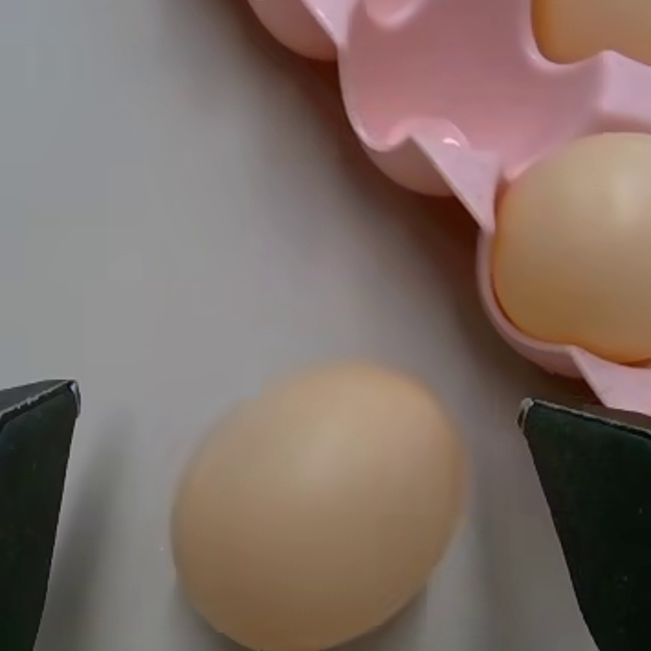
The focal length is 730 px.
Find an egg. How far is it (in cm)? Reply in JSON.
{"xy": [319, 501], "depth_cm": 9.3}
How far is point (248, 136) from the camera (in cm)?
15.9
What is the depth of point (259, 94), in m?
0.165
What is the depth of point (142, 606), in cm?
11.3
